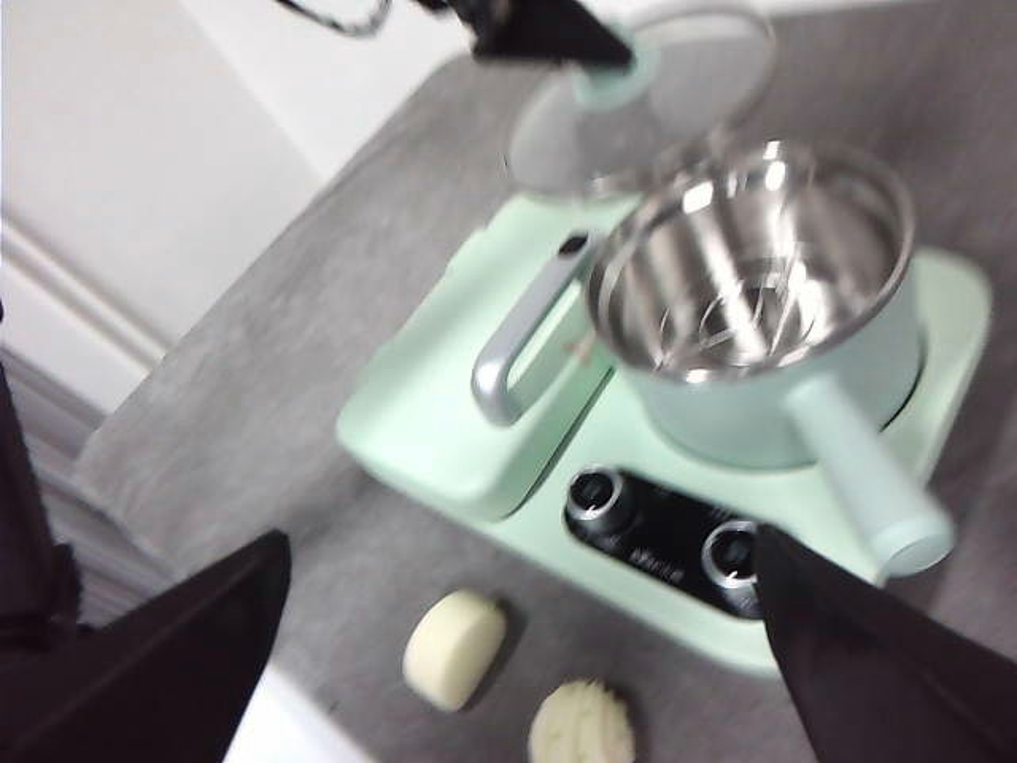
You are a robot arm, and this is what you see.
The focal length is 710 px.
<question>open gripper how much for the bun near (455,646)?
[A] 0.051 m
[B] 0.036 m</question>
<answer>A</answer>
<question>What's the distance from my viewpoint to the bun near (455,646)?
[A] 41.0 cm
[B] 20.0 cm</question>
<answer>A</answer>
